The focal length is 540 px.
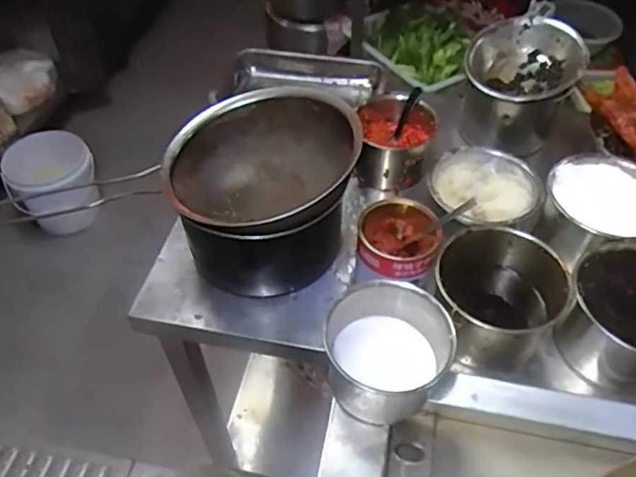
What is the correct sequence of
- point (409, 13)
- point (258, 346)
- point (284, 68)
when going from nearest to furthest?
point (258, 346), point (284, 68), point (409, 13)

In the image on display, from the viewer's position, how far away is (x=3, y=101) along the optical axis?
1.722m

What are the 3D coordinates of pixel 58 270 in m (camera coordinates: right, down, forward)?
(-0.817, 0.100, 1.720)

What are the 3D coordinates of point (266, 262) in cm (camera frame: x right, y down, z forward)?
(-7.2, 3.4, 76.8)

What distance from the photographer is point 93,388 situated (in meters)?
1.654

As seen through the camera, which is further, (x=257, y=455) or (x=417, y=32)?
(x=417, y=32)

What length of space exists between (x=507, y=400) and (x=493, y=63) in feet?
1.729

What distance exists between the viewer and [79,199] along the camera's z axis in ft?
5.909

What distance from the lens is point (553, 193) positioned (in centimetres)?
70.9

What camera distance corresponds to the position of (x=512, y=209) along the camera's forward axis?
79.3cm

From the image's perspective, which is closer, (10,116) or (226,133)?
(226,133)

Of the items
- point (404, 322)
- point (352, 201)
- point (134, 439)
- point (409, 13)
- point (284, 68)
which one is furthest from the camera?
point (409, 13)

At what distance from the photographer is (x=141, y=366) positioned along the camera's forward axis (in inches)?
66.88

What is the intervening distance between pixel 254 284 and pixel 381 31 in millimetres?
1469

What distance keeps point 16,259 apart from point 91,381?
438 mm

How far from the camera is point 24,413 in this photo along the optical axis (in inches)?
62.01

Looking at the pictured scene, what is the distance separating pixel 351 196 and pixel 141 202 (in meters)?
1.080

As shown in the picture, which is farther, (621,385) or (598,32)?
(598,32)

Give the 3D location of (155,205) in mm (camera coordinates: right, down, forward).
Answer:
(-527, -108, 1770)

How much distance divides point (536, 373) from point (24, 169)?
1.356 metres

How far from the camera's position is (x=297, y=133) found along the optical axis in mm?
754

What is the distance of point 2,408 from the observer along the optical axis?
5.107 ft

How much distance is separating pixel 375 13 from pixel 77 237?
1.282 metres
